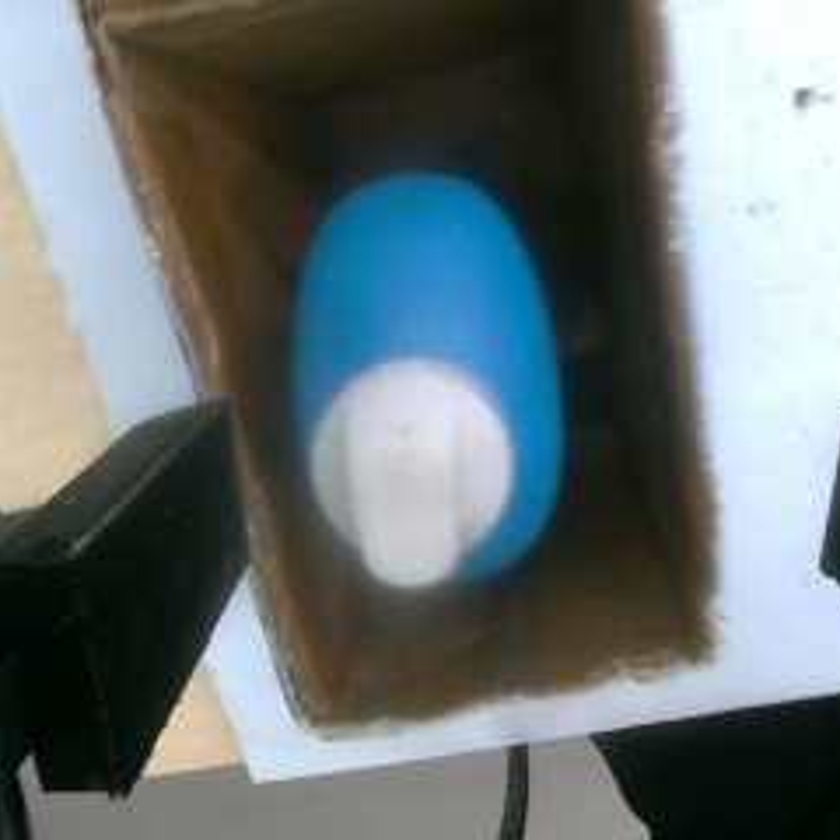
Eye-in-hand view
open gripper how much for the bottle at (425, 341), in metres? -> 0.050m
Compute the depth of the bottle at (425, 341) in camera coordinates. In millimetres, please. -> 131mm, roughly.
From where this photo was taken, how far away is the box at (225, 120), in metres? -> I'd say 0.186m.
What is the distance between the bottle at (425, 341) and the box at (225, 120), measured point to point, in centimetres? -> Straight line: 9.6cm.
